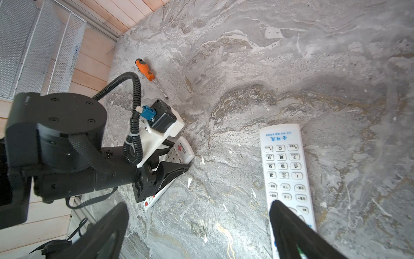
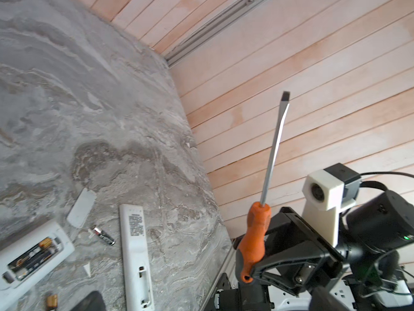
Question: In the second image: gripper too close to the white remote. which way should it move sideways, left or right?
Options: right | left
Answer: right

